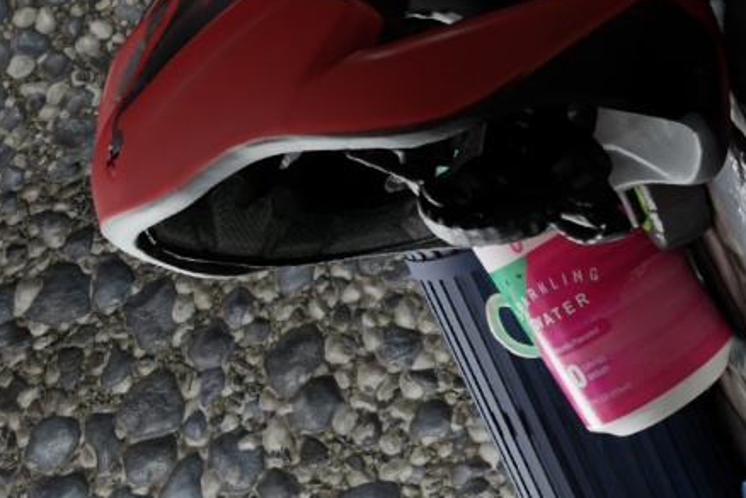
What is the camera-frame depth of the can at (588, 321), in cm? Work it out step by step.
Edges: (492, 332), (733, 333)
Physical size across the line of sight: about 12.2 cm
Apparent size = sqrt((733 - 492)^2 + (333 - 332)^2) = 241 px
Focal length: about 1560 px
Depth = focal length * physical size / apparent size = 1560 * 12.2 / 241 = 79.0 cm
